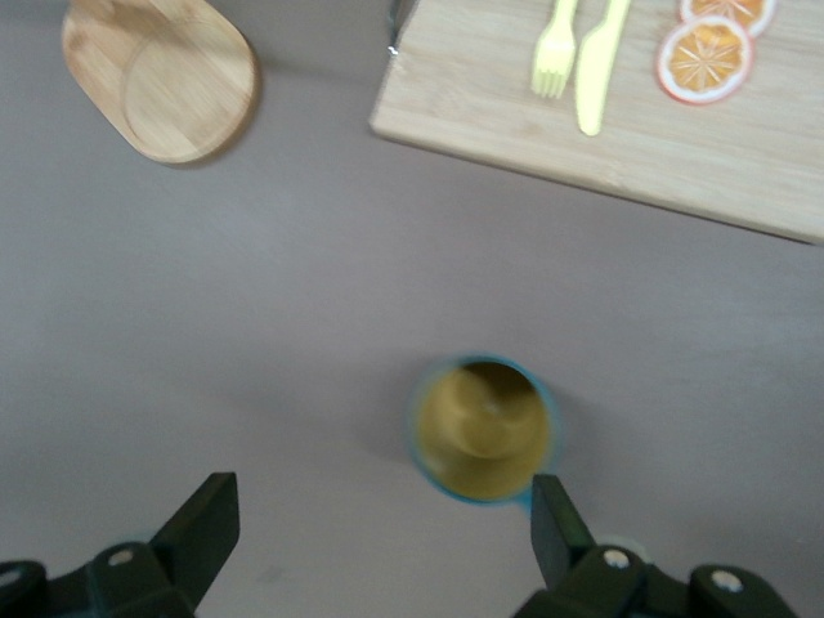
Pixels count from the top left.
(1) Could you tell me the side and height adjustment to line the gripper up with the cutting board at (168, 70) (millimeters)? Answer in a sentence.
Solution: Go 209 mm to the left and 253 mm up.
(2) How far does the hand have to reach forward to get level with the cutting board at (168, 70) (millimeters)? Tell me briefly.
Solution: 295 mm more.
